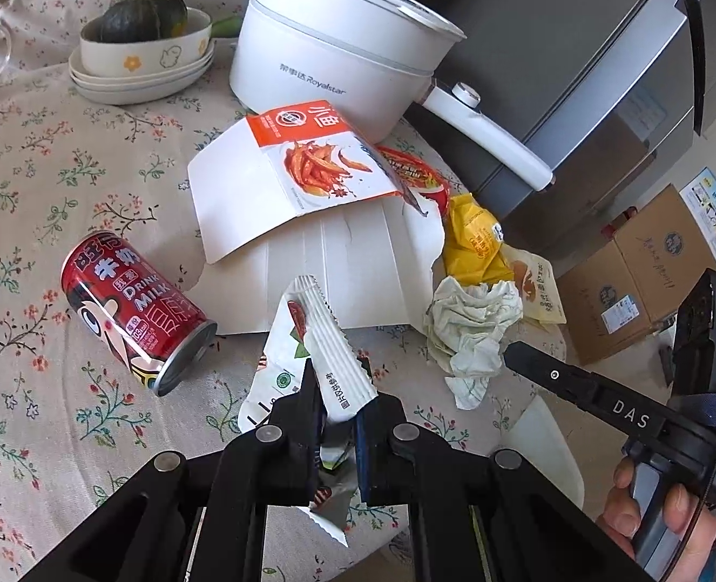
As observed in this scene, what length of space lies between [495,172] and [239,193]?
0.456 metres

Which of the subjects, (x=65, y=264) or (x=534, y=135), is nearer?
(x=65, y=264)

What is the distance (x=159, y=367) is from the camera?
0.433 feet

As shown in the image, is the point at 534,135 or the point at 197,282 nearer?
the point at 197,282

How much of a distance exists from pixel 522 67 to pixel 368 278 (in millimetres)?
480

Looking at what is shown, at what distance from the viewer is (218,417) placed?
17.0 centimetres

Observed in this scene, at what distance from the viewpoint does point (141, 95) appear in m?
0.235

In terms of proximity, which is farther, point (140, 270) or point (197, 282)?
point (197, 282)

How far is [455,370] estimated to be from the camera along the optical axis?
24.3cm

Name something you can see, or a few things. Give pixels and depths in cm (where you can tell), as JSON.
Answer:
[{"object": "dark squash", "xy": [142, 22]}, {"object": "white snack wrapper", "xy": [332, 369], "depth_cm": 9.3}]

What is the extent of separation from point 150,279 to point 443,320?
206mm

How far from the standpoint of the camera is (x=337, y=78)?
0.259 metres

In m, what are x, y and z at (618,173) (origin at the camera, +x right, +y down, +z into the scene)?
(0.604, -0.264, 0.567)

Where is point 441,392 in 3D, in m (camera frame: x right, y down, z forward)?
(0.064, 0.077, 0.244)

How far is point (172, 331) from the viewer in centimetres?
13.7

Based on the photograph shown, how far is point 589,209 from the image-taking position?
2.356 feet

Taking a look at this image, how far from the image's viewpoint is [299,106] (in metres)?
0.252

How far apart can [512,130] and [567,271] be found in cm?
74.8
